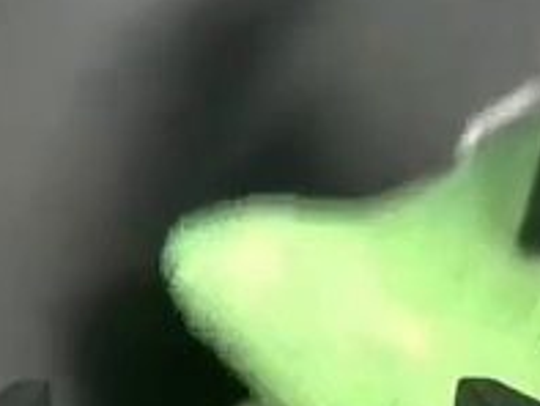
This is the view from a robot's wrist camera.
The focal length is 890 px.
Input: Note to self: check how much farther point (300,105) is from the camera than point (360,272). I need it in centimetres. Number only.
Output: 5.7
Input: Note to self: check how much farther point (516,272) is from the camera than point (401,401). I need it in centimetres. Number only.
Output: 3.2
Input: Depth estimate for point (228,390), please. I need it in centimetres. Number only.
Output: 17.1
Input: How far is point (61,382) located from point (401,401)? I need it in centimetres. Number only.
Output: 5.8
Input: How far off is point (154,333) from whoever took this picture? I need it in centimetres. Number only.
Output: 16.7
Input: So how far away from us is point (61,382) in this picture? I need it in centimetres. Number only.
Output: 15.3
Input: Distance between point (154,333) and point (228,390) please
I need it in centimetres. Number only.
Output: 1.8
